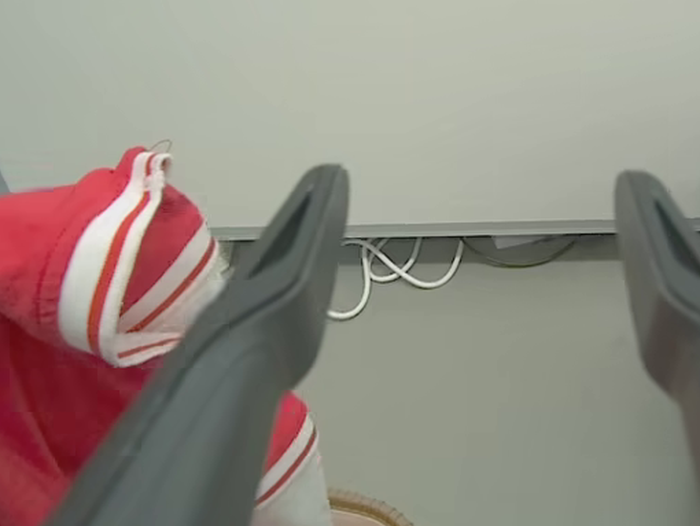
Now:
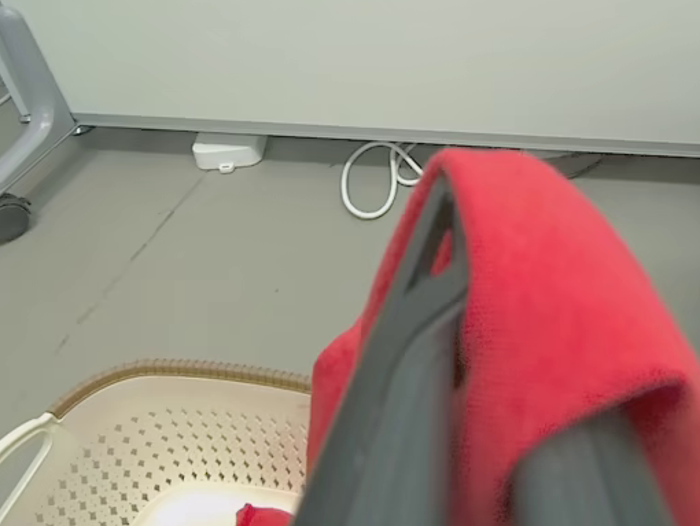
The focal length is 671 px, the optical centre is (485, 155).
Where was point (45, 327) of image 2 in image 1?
hidden
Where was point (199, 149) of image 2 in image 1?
hidden
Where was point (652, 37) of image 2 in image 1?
[612, 117]
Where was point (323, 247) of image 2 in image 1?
hidden
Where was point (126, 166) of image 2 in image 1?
hidden
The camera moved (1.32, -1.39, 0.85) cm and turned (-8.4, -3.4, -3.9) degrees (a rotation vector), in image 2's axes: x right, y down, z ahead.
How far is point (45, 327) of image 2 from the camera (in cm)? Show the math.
Same point in image 1: hidden, so can't triangulate
Estimated depth ≈ 74.1 cm
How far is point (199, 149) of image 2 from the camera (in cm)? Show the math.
Same point in image 1: hidden, so can't triangulate
Estimated depth ≈ 94.2 cm
